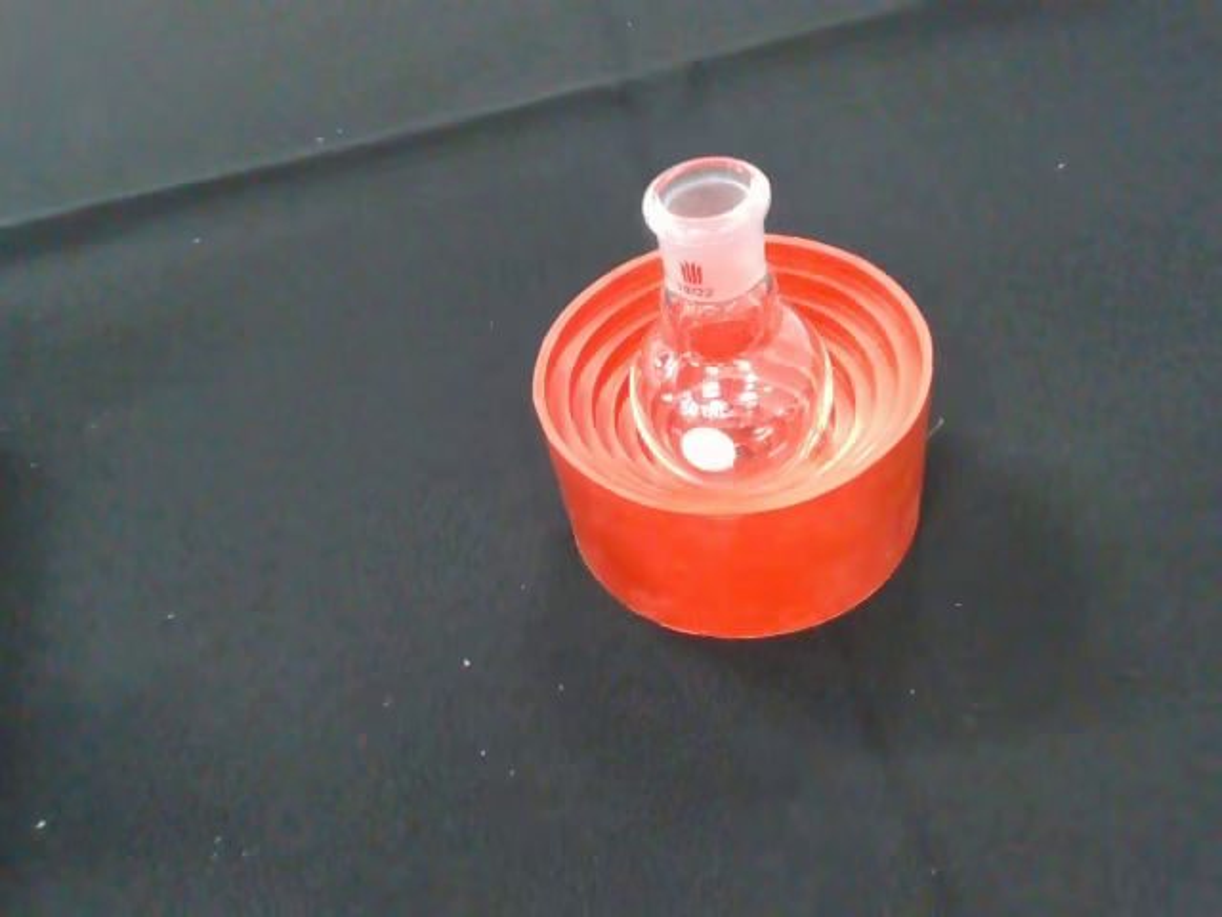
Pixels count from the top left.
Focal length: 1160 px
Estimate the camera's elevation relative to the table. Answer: 0.24 metres
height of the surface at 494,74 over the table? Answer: 0.00 metres
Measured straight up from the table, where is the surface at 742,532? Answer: 0.04 metres
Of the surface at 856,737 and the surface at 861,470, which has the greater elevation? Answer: the surface at 861,470
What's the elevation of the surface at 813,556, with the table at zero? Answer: 0.03 metres
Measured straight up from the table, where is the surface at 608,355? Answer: 0.04 metres
